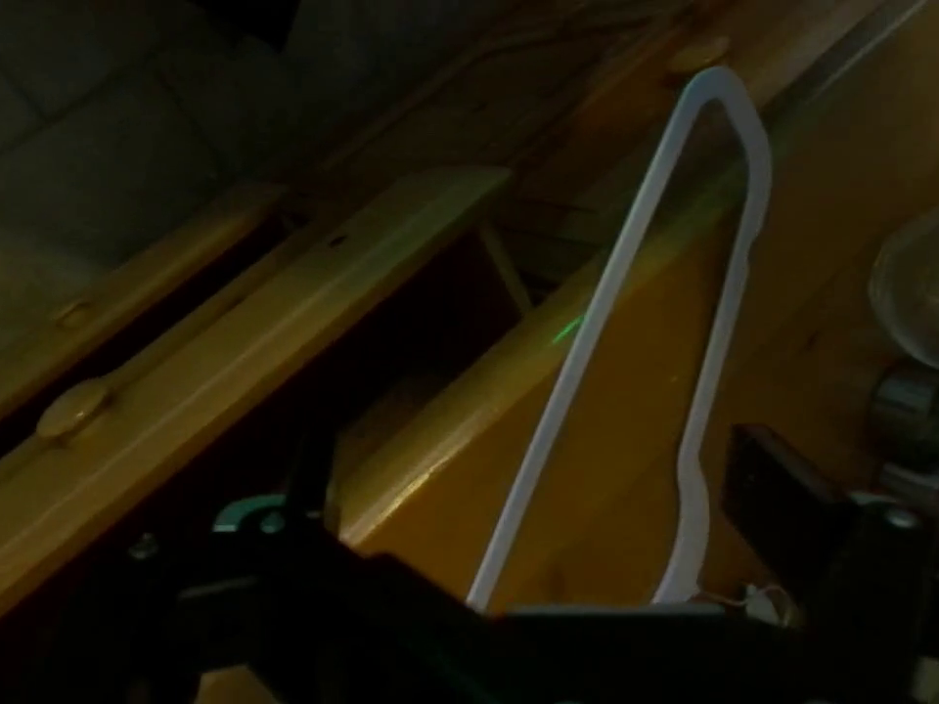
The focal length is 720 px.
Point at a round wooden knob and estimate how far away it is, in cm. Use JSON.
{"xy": [76, 407], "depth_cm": 38.8}
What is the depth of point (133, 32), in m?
0.968
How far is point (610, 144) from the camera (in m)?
0.541
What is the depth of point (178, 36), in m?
0.992
